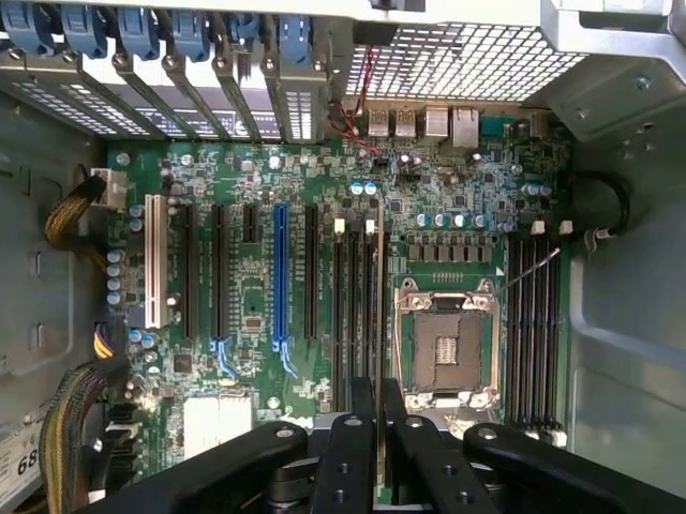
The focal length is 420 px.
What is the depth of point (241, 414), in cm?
28.2
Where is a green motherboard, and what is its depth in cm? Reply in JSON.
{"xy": [256, 312], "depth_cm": 28.9}
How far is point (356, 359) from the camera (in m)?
0.29
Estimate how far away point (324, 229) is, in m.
0.29
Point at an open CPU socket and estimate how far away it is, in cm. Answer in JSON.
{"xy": [444, 349], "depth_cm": 29.7}
